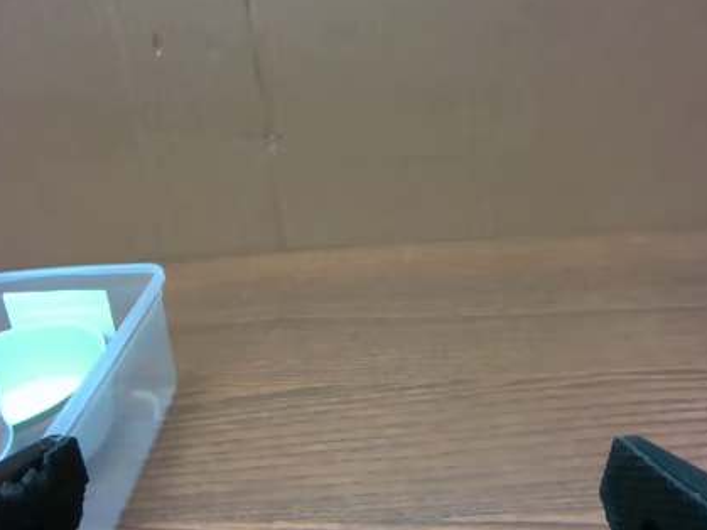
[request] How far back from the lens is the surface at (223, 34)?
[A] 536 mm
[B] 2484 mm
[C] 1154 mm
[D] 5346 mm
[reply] A
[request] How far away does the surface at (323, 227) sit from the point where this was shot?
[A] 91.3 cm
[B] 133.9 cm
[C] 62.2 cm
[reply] C
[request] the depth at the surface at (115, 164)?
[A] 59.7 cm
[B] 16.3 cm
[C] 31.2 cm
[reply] A
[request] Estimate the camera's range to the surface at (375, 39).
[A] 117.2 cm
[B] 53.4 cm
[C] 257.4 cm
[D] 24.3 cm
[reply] B
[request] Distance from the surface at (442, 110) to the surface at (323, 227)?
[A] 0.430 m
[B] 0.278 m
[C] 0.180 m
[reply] C
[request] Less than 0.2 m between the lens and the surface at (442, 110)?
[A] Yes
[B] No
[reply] B
